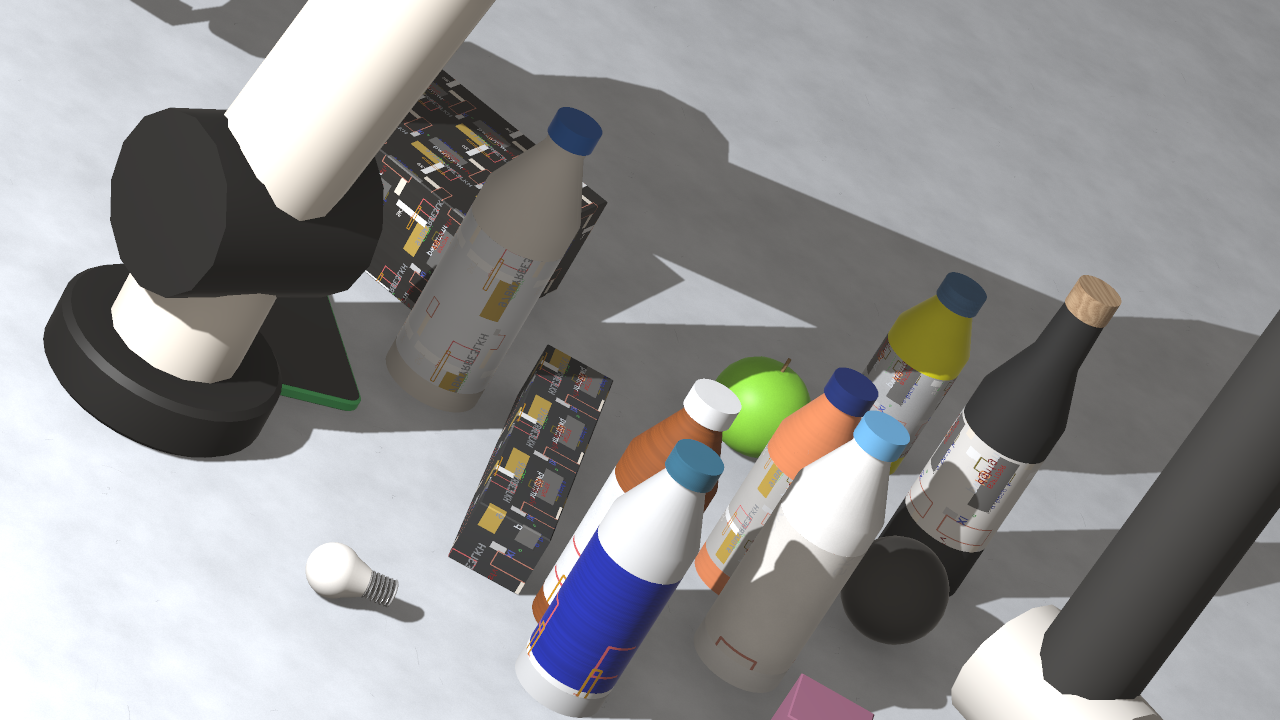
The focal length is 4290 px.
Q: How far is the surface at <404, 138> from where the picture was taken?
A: 2.69 m
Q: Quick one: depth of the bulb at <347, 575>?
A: 2.38 m
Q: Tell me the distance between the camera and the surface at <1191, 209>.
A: 3.38 m
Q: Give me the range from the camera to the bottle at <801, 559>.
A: 2.47 m
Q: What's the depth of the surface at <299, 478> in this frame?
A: 2.47 m
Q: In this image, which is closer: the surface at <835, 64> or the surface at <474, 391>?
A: the surface at <474, 391>
